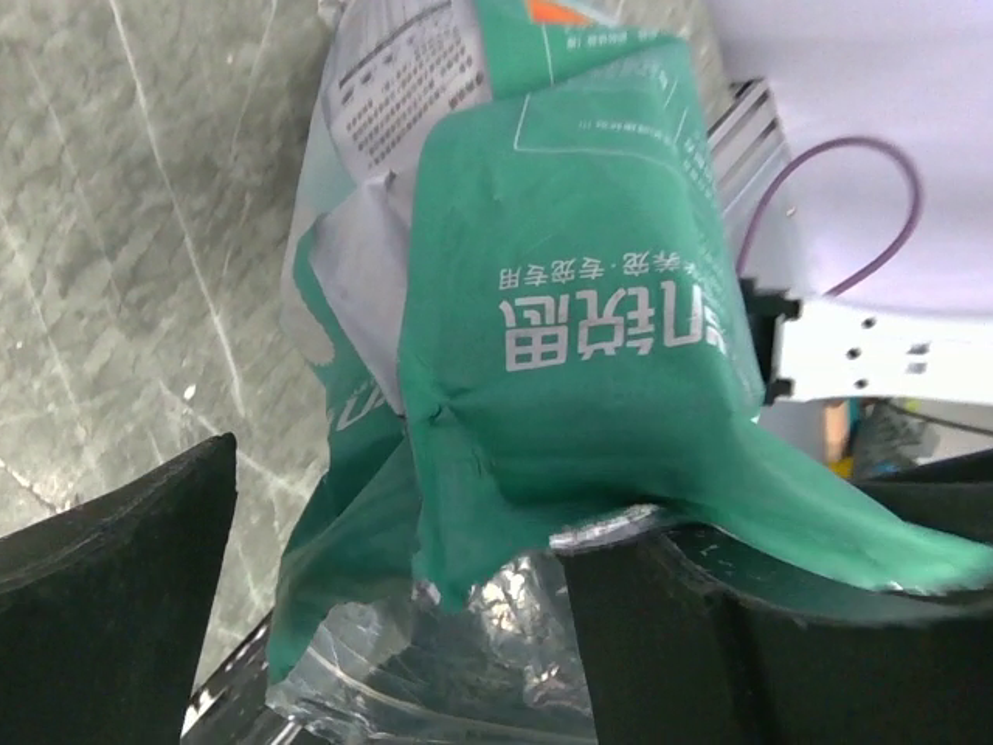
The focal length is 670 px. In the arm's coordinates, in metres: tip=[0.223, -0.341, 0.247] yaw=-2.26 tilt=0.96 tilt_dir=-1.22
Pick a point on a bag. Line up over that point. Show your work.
Bag: pixel (543, 340)
Where the gripper would land: (396, 455)
Offset right in the image ≈ 0.001 m
Offset up in the image ≈ 0.028 m
Image right, in the arm's axes = (cos(yaw), sin(yaw)) = (cos(-2.26), sin(-2.26)) = (-0.636, -0.772)
Image up, in the arm's axes = (-sin(yaw), cos(yaw)) = (0.772, -0.636)
Move = offset right · image right + offset up · image up = 0.001 · (-0.636, -0.772) + 0.028 · (0.772, -0.636) = (0.021, -0.019) m
New position = tip + move = (0.223, -0.341) + (0.021, -0.019) = (0.244, -0.360) m
Distance to move = √(0.021² + (-0.019)²) = 0.028 m
Lined up before moving (within 0.02 m)? 0.028 ≥ 0.02, so no
